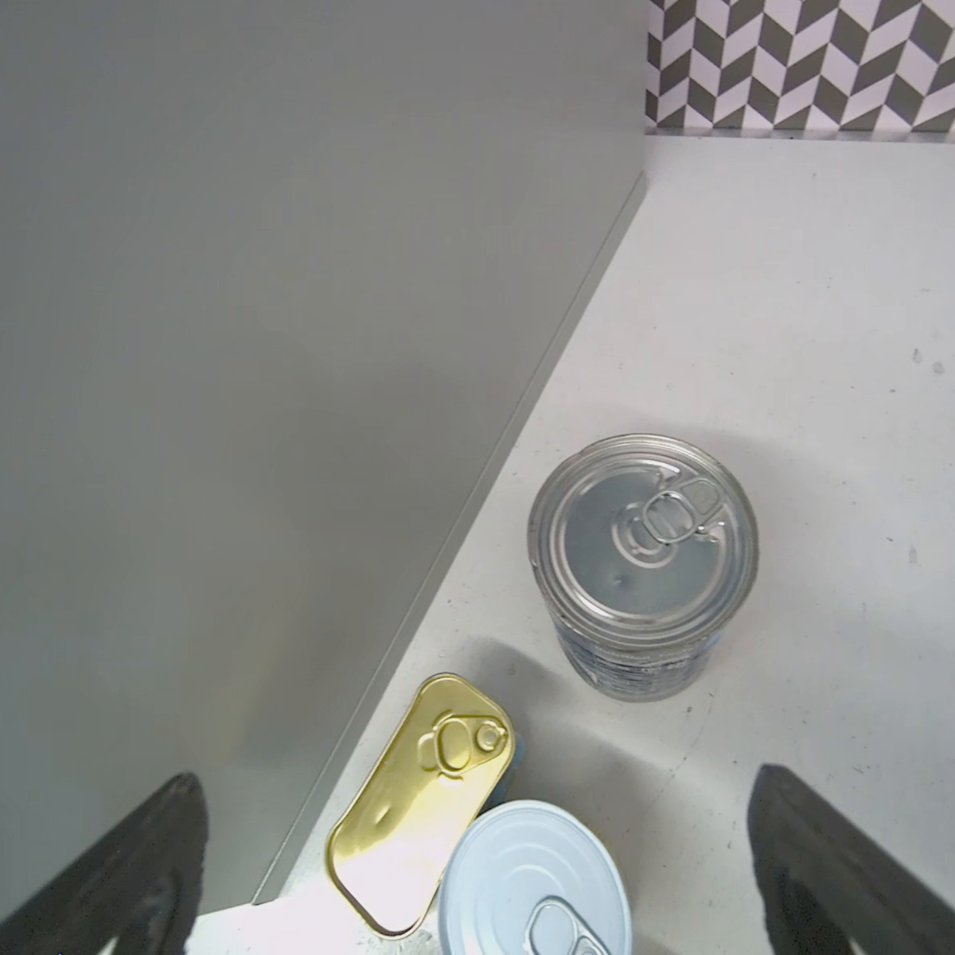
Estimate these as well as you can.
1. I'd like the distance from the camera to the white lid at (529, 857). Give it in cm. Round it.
I'd say 22 cm.
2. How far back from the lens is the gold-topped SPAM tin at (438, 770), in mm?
Somewhere near 247 mm.
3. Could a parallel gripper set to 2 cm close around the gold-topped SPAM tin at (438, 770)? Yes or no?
no
